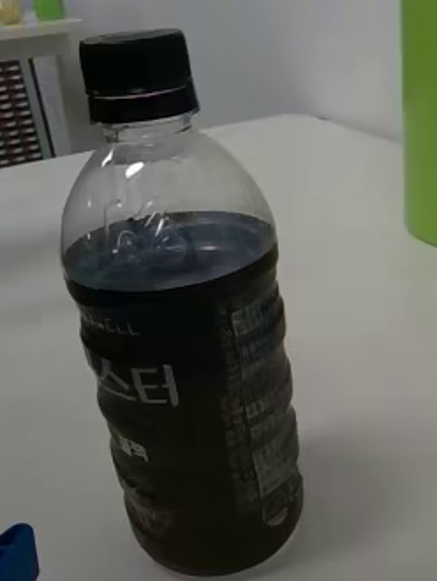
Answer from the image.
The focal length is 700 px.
Any idea how far the spot at column 383, row 249 is from the spot at column 180, row 229, in inches? Roughly is fine. Digits only.
=> 13
Please determine how far apart the spot at column 351, row 138 and the spot at column 41, row 384 are. Give it in inches. Roughly is fine. Digits only.
=> 22
Nearer to camera: the spot at column 41, row 384, or the spot at column 351, row 138?
=> spot at column 41, row 384
How far is the spot at column 286, row 492 located from the spot at column 422, row 7, in inches? Roughly is fine. Digits only.
=> 13
Need depth of the spot at column 286, row 492 from the camera. Give it in inches. Roughly is fine. Digits only.
=> 10
How far away from the viewer does the spot at column 422, row 7 sit, in inches? Roughly is fine. Digits only.
=> 18
Which lies at a shorter distance from the camera: the spot at column 268, row 150 or the spot at column 383, row 249?
=> spot at column 383, row 249
